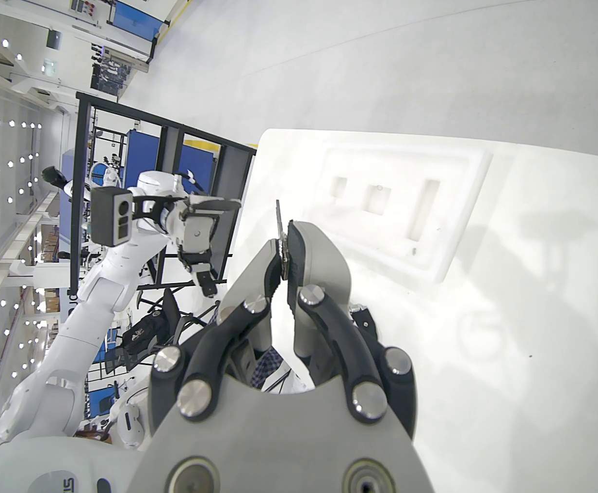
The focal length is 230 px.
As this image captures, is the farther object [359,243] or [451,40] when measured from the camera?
[451,40]

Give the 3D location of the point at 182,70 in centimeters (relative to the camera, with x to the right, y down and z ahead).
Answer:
(-171.6, -258.7, 309.7)

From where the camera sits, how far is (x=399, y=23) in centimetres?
106.8

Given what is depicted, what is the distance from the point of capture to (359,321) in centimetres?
45.9

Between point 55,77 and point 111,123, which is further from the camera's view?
point 55,77

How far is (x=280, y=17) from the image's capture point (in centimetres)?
170.0

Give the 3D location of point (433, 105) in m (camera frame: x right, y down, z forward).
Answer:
(0.591, -0.622, 0.973)

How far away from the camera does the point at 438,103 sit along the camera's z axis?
959 mm

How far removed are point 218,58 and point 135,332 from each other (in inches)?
119.31

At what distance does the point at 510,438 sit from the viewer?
0.297 meters

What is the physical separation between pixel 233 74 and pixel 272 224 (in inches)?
88.64

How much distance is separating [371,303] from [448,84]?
3.466 ft

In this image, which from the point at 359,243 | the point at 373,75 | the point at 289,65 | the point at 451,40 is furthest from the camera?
the point at 289,65

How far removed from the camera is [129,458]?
1.153ft

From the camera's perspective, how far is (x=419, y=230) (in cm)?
37.2

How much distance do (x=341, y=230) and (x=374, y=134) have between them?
19.5cm

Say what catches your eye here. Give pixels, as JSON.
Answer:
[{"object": "key", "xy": [280, 217]}]

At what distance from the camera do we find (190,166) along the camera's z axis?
1.655 m
